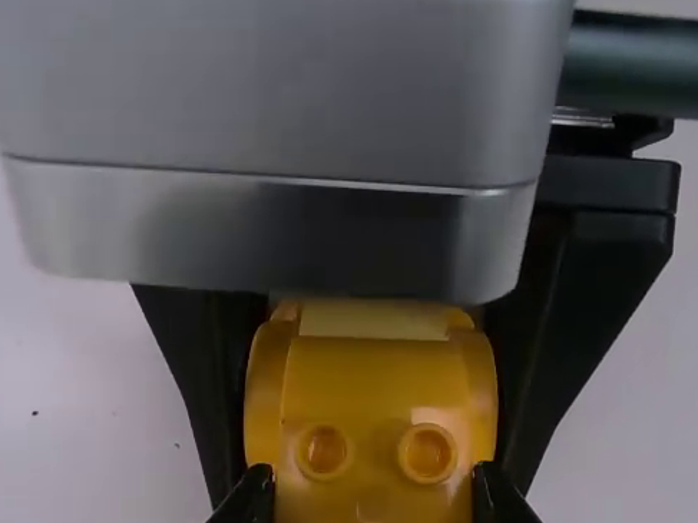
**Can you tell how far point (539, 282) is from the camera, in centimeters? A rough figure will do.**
10 centimeters

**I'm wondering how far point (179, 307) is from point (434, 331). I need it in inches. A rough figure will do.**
2 inches

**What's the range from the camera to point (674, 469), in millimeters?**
143 millimeters

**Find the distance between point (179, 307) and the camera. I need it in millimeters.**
106 millimeters

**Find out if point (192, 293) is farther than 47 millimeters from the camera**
yes

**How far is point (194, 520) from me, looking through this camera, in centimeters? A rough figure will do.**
14 centimeters

